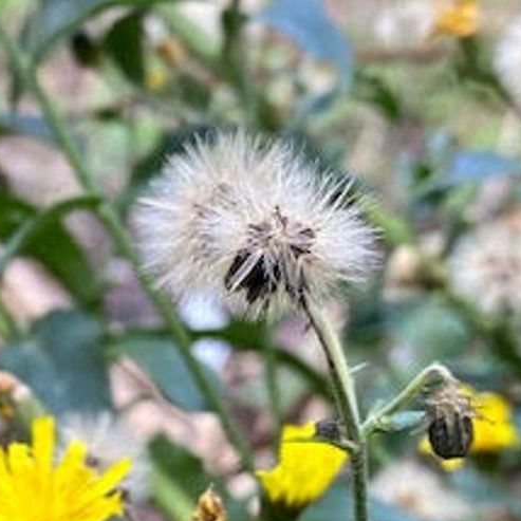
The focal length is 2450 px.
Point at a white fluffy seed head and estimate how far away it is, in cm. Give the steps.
Location: (250, 226)
Endpoints: (140, 208), (377, 249)
Apparent size = sqrt((377 - 140)^2 + (249 - 208)^2) = 241 px
Actual size: about 2.2 cm
Distance from the camera = focal length * actual size / apparent size = 2450 * 2.2 / 241 = 22.4 cm
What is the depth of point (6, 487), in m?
0.25
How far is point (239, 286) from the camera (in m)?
0.22
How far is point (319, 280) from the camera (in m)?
0.22
